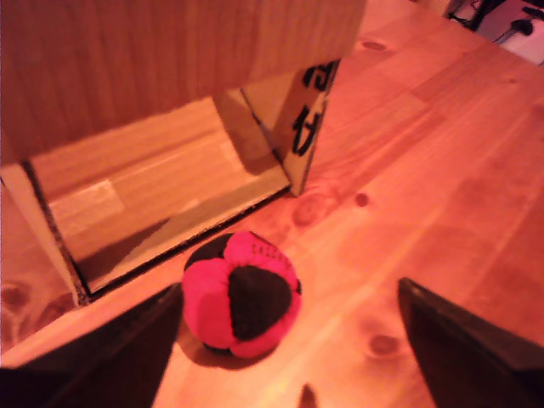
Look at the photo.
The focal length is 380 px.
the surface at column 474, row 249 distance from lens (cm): 25.8
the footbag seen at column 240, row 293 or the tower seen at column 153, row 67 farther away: footbag
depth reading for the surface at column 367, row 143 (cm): 31.3
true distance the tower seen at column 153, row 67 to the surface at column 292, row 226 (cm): 14.5
